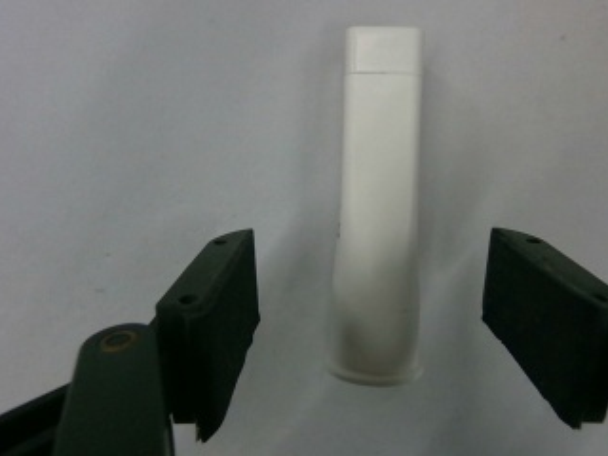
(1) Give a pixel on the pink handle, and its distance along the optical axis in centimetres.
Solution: I don't see the pink handle anywhere in the frame.
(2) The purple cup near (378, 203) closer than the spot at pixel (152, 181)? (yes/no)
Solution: I can't spot any purple cup.
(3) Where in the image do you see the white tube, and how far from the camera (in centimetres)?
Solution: (379, 204), 11.2 centimeters
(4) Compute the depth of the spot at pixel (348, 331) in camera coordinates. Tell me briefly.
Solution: Depth: 11.3 centimeters.
